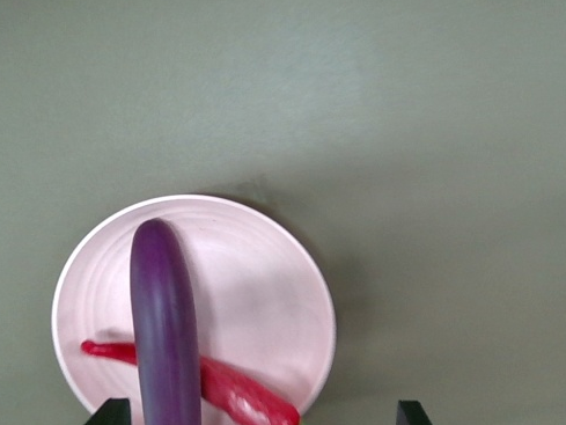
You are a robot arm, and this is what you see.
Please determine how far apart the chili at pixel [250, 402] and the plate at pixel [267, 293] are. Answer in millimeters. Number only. 78
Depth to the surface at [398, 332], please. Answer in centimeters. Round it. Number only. 34
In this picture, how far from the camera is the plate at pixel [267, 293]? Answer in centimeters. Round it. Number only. 33
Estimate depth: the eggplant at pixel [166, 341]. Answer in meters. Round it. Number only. 0.28
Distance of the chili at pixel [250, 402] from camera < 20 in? yes
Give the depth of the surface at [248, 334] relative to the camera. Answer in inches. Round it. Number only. 13
